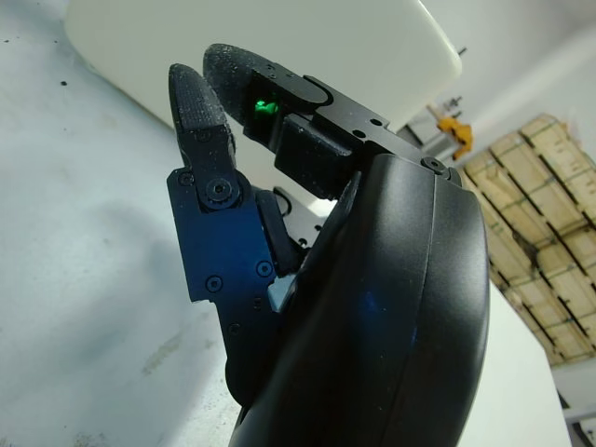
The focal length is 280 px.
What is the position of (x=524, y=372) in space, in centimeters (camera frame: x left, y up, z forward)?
(-32.8, -21.2, 37.8)

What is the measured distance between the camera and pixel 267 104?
10.0 cm

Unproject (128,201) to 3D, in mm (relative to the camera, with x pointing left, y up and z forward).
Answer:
(79, 8, 140)

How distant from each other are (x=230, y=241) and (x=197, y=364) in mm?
77

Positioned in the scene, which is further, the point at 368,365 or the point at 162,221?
the point at 162,221

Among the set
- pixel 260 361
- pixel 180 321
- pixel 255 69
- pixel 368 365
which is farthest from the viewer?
pixel 180 321

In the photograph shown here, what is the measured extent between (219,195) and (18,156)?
109 mm

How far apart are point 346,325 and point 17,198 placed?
0.135 metres

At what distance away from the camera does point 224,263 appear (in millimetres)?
74

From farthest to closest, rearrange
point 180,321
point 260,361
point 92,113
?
1. point 92,113
2. point 180,321
3. point 260,361

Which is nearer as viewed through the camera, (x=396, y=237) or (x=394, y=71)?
(x=396, y=237)

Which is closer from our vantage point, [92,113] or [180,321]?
[180,321]

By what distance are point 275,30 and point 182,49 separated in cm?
5.8

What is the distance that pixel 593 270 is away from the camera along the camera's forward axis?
1.539m

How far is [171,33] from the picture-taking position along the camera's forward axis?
0.164 meters

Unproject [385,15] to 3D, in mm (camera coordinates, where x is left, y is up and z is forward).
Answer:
(-52, 109, 149)

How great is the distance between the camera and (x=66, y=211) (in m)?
0.119

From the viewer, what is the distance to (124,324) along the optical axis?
4.38 inches

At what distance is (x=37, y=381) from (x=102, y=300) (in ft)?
0.104

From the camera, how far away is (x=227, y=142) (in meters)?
0.077

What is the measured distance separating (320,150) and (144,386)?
107 millimetres

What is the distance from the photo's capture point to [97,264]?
0.116 m

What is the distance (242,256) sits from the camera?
0.074 meters
